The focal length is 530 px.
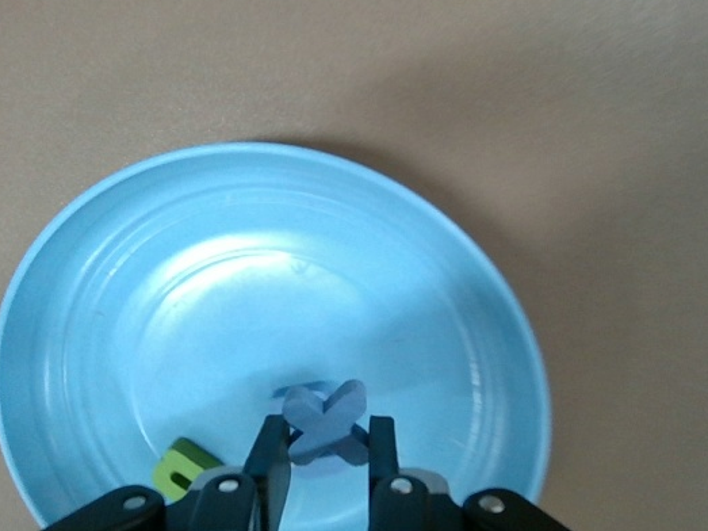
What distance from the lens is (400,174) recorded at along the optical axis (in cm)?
18.5

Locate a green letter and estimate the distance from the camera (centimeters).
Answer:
[180,469], 20.9 centimeters

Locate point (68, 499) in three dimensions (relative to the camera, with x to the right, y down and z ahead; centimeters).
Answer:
(-11.5, 9.4, 21.0)

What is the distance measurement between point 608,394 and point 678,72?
4.57 inches

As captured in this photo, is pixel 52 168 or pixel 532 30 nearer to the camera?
pixel 532 30

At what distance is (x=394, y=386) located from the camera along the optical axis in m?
0.20

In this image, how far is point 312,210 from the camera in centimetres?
18.3

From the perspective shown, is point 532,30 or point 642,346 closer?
point 532,30

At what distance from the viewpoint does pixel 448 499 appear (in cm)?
12.2

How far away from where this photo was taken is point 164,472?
8.29 inches

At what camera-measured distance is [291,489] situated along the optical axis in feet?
0.70

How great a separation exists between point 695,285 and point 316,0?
0.17 meters

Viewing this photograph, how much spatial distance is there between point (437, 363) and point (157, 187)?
0.12 meters

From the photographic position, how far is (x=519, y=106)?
0.18 metres

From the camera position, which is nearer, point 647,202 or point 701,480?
point 647,202

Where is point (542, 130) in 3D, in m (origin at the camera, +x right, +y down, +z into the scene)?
(0.064, -0.046, 0.177)

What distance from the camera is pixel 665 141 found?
174 mm

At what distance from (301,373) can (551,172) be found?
11.7 centimetres
